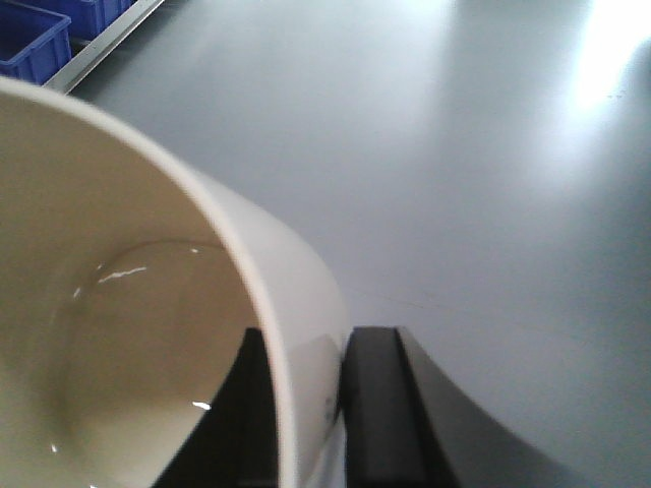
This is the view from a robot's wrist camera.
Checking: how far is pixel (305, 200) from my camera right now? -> 1.55 meters.
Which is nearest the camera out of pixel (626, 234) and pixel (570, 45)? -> Pixel (626, 234).
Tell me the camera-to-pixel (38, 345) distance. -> 0.16 meters.
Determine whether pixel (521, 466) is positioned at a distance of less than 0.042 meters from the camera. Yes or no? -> No.
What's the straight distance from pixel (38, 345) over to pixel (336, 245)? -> 1.26 meters.
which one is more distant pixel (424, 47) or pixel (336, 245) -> Pixel (424, 47).
